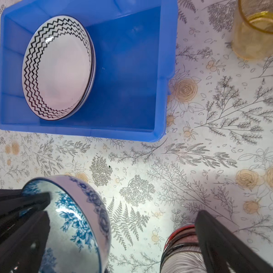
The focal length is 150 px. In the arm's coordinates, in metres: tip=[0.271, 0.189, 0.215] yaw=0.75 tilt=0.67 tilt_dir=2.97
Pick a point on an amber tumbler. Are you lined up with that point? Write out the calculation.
Amber tumbler: pixel (261, 35)
Where the gripper would land, going straight down: (169, 168)
Offset right in the picture ≈ 0.107 m
Offset up in the picture ≈ 0.148 m
Picture right, in the arm's axes = (cos(yaw), sin(yaw)) = (cos(0.75), sin(0.75)) = (0.732, 0.682)
Picture up, in the arm's axes = (-sin(yaw), cos(yaw)) = (-0.682, 0.732)
Move = offset right · picture right + offset up · picture up = 0.107 · (0.732, 0.682) + 0.148 · (-0.682, 0.732) = (-0.023, 0.181) m
New position = tip + move = (0.271, 0.189) + (-0.023, 0.181) = (0.248, 0.370) m
Distance to move = √((-0.023)² + 0.181²) = 0.182 m
Lined up (within 0.02 m)? 0.182 ≥ 0.02, so no
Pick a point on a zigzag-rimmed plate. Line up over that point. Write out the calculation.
Zigzag-rimmed plate: pixel (58, 68)
Where the gripper would land, going straight down: (169, 168)
Offset right in the picture ≈ -0.249 m
Offset up in the picture ≈ 0.208 m
Picture right, in the arm's axes = (cos(yaw), sin(yaw)) = (cos(0.75), sin(0.75)) = (0.732, 0.682)
Picture up, in the arm's axes = (-sin(yaw), cos(yaw)) = (-0.682, 0.732)
Move = offset right · picture right + offset up · picture up = -0.249 · (0.732, 0.682) + 0.208 · (-0.682, 0.732) = (-0.324, -0.018) m
New position = tip + move = (0.271, 0.189) + (-0.324, -0.018) = (-0.053, 0.171) m
Distance to move = √((-0.324)² + (-0.018)²) = 0.324 m
Lined up before moving (within 0.02 m)? 0.324 ≥ 0.02, so no
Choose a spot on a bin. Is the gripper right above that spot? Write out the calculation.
Bin: pixel (131, 82)
Where the gripper would land, going straight down: (169, 168)
Offset right in the picture ≈ -0.068 m
Offset up in the picture ≈ 0.155 m
Picture right, in the arm's axes = (cos(yaw), sin(yaw)) = (cos(0.75), sin(0.75)) = (0.732, 0.682)
Picture up, in the arm's axes = (-sin(yaw), cos(yaw)) = (-0.682, 0.732)
Move = offset right · picture right + offset up · picture up = -0.068 · (0.732, 0.682) + 0.155 · (-0.682, 0.732) = (-0.155, 0.067) m
New position = tip + move = (0.271, 0.189) + (-0.155, 0.067) = (0.116, 0.256) m
Distance to move = √((-0.155)² + 0.067²) = 0.169 m
Lined up (within 0.02 m)? 0.169 ≥ 0.02, so no
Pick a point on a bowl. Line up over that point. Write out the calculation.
Bowl: pixel (77, 219)
Where the gripper would land, going straight down: (169, 168)
Offset right in the picture ≈ -0.095 m
Offset up in the picture ≈ -0.047 m
Picture right, in the arm's axes = (cos(yaw), sin(yaw)) = (cos(0.75), sin(0.75)) = (0.732, 0.682)
Picture up, in the arm's axes = (-sin(yaw), cos(yaw)) = (-0.682, 0.732)
Move = offset right · picture right + offset up · picture up = -0.095 · (0.732, 0.682) + (-0.047) · (-0.682, 0.732) = (-0.037, -0.099) m
New position = tip + move = (0.271, 0.189) + (-0.037, -0.099) = (0.234, 0.090) m
Distance to move = √((-0.037)² + (-0.099)²) = 0.106 m
Lined up before moving (within 0.02 m)? 0.106 ≥ 0.02, so no
